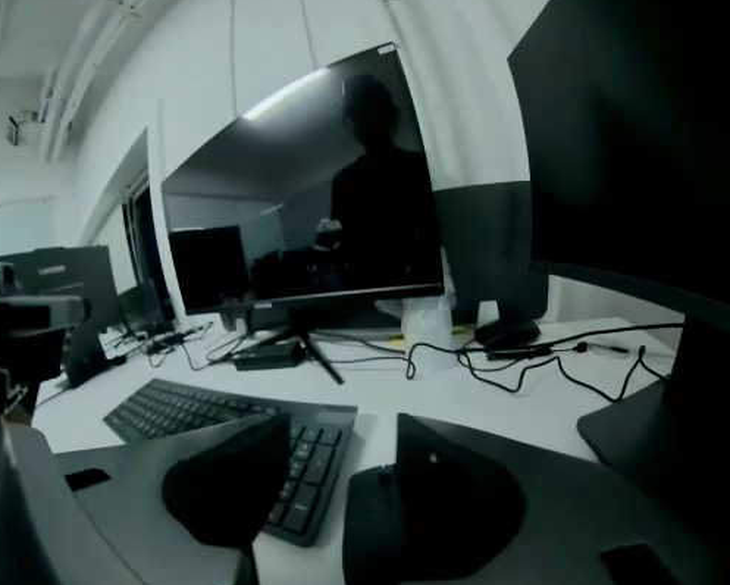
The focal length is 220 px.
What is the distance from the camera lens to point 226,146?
0.332 m

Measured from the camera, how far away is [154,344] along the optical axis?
1.723ft

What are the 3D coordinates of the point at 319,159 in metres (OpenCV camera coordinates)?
(-0.062, -0.194, 0.293)

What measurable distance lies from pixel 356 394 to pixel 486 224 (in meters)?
0.334

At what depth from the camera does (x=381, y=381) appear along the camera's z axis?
0.292 meters

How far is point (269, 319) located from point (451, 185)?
520 millimetres

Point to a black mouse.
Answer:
(375, 537)

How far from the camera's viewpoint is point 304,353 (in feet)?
1.290

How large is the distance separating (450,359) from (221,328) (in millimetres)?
738

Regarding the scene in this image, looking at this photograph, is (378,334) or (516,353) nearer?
(516,353)

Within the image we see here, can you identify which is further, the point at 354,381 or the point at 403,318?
the point at 403,318

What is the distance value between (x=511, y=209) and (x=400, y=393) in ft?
1.092

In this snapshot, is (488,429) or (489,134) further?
(489,134)

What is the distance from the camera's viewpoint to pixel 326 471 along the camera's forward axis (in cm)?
14.2

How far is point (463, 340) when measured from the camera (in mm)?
367

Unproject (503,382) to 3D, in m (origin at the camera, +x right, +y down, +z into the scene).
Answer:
(0.175, 0.109, 0.245)

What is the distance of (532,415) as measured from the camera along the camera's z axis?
184 millimetres

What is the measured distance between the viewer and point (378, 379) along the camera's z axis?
0.974 feet
